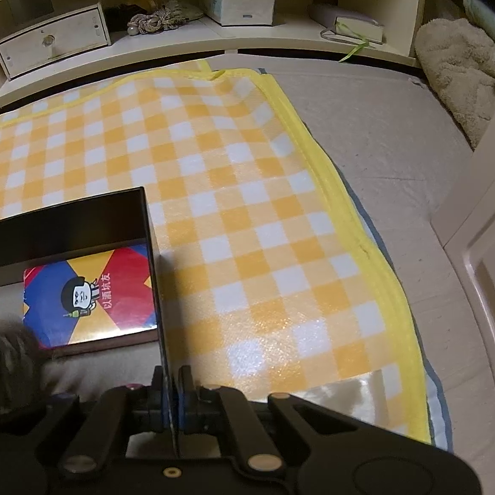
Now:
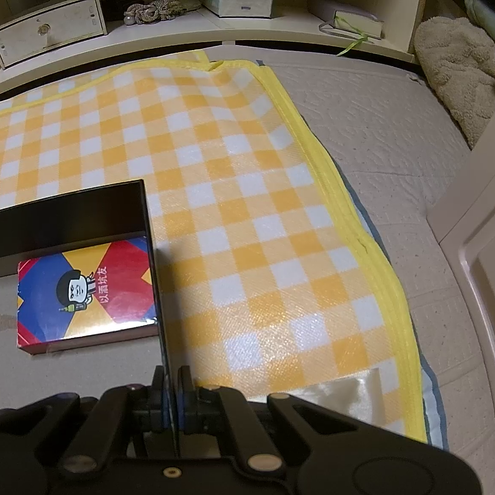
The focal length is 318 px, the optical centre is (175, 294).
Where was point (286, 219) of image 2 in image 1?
[287, 226]
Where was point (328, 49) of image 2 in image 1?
[330, 55]
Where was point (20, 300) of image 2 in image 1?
[26, 307]
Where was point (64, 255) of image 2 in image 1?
[68, 262]
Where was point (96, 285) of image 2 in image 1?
[99, 291]
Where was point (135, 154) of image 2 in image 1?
[138, 163]
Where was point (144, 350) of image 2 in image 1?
[147, 355]
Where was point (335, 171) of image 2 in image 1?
[336, 178]
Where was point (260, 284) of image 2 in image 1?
[262, 290]
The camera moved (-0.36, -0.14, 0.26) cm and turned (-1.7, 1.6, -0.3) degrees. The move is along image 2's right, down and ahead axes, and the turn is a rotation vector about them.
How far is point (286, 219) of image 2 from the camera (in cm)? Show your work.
Same point in image 1: (287, 226)
Lens distortion: too large to triangulate
Depth: about 20.6 cm
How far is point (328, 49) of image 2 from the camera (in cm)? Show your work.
Same point in image 1: (330, 55)
Lens distortion: too large to triangulate
Depth: about 34.1 cm
